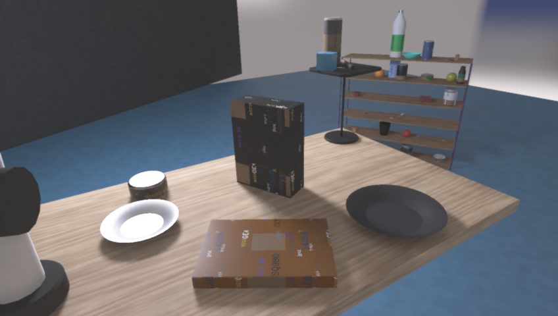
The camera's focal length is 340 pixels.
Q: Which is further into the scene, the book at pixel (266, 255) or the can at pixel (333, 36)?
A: The can.
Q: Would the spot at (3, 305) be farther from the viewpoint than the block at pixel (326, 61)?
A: Nope.
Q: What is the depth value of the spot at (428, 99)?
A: Roughly 243.2 centimeters.
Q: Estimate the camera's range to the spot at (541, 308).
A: Roughly 135.3 centimeters.
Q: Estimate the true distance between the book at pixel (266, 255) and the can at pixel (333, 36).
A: Roughly 68.1 centimeters.
